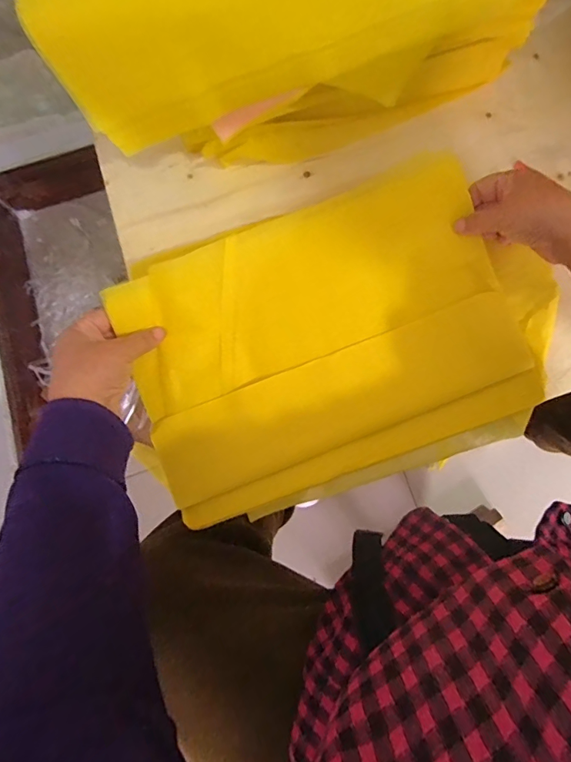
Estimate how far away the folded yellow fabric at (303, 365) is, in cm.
41.3
